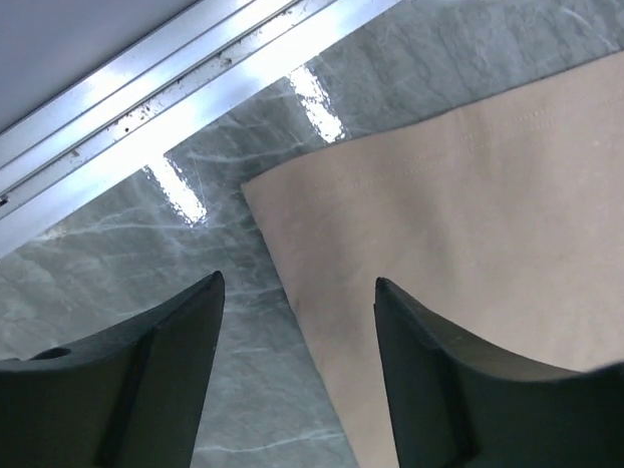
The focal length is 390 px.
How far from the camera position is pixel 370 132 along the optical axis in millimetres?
191

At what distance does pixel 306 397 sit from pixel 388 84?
17.8 centimetres

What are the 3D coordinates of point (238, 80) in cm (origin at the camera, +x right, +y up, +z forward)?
(-3.5, 7.3, 18.6)

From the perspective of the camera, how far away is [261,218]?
0.20m

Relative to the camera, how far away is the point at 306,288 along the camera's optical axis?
0.691 feet

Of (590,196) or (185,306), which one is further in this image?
(590,196)

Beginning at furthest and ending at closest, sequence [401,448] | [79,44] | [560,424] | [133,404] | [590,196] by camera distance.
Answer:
[590,196] → [79,44] → [401,448] → [133,404] → [560,424]

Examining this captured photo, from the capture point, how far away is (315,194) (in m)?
0.20

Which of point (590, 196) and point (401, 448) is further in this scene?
point (590, 196)

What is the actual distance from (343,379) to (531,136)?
0.17m

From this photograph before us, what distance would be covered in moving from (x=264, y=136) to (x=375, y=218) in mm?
70

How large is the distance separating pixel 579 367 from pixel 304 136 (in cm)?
22.8

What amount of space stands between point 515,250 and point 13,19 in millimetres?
263

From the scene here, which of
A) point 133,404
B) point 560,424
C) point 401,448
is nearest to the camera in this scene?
point 560,424

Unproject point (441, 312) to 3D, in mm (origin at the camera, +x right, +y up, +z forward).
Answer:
(75, -45, 224)

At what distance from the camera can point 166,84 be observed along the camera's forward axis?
0.19m

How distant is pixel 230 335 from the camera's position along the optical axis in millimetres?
214

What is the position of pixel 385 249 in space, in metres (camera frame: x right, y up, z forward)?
(0.039, -0.008, 0.209)

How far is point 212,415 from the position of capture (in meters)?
0.23

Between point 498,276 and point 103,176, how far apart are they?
216 mm

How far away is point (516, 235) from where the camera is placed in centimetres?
21.5

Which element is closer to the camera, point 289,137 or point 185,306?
point 185,306

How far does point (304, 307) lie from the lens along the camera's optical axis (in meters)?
0.21
